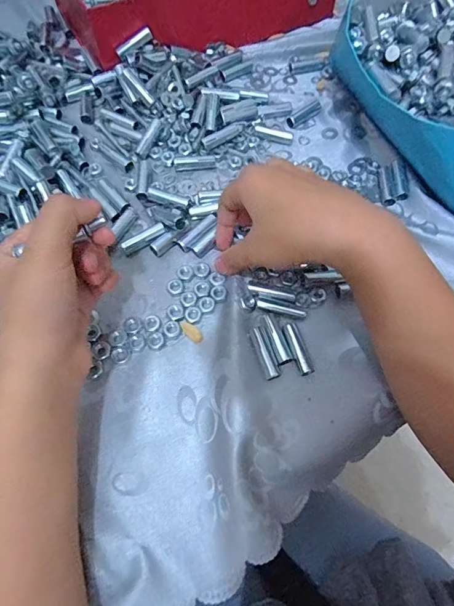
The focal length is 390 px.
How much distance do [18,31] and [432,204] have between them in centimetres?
48.6

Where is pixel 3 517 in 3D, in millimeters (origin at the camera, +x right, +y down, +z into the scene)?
(-107, 102, 184)

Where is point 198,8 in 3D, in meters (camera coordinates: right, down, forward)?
(-0.031, -0.314, 0.412)

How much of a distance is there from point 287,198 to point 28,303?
6.16 inches

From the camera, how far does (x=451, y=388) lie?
0.232 metres

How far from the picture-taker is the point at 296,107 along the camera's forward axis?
406 millimetres

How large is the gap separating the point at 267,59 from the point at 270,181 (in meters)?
0.282

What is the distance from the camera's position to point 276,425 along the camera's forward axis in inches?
10.39

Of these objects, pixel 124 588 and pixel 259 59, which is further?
pixel 259 59

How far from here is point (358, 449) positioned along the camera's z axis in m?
0.271

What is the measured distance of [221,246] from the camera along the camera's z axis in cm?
31.9

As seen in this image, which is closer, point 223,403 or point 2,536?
point 2,536

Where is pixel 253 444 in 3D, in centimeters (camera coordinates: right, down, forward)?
(1.7, 9.3, 25.4)

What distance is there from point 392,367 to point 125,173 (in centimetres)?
28.3

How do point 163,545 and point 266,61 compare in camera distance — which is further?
point 266,61

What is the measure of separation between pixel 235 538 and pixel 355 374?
137 millimetres

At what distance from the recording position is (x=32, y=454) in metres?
0.195

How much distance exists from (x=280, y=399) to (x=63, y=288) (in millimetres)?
160

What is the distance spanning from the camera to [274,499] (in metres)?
0.251

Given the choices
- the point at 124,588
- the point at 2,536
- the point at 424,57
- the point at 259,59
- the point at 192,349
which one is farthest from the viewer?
the point at 259,59

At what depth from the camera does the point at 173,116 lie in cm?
37.8

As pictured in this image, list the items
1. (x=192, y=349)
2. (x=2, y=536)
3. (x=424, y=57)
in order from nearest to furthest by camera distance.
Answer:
(x=2, y=536), (x=192, y=349), (x=424, y=57)

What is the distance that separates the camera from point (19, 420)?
192 mm
